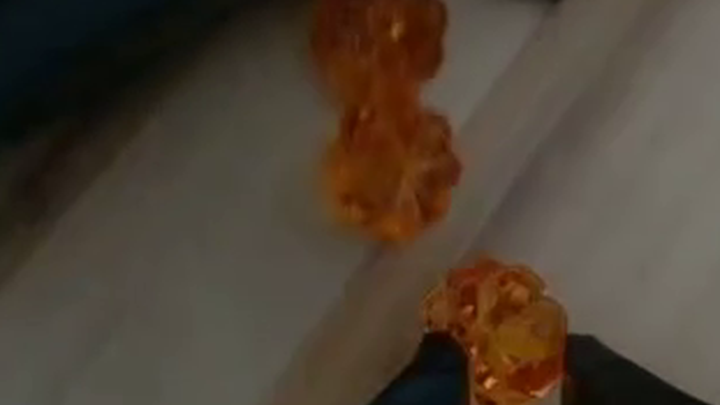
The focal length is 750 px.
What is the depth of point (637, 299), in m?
0.137
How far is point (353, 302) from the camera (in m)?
0.128
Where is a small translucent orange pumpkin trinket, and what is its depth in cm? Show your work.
Location: (489, 306)
Endpoints: (463, 270), (544, 394)
Size in pixels = sqrt((544 - 463)^2 + (394 - 270)^2) = 148 px
True size: about 2.2 cm
Depth = focal length * true size / size in pixels = 750 * 2.2 / 148 = 11.1 cm
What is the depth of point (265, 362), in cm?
12.5
